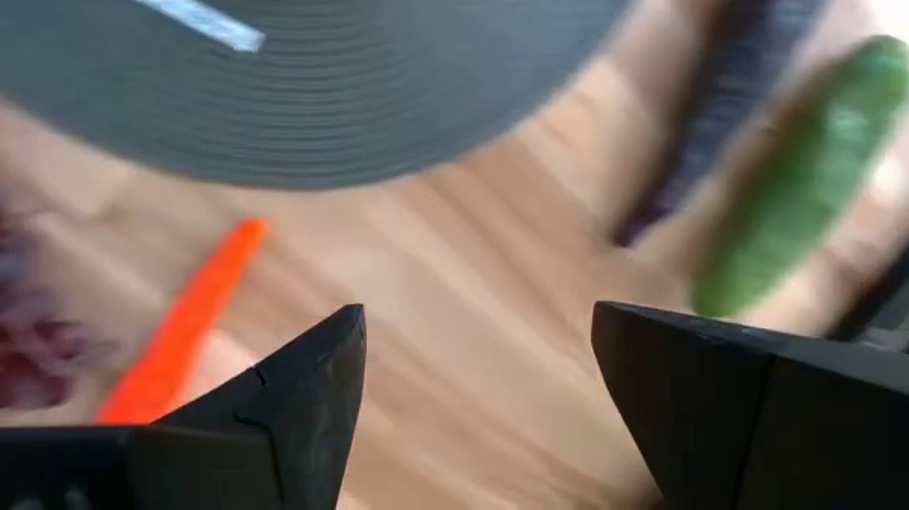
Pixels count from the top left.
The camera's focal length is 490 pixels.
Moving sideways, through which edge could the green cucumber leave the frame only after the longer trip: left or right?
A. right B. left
B

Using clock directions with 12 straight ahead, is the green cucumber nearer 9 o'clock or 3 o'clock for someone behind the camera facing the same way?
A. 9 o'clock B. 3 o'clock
B

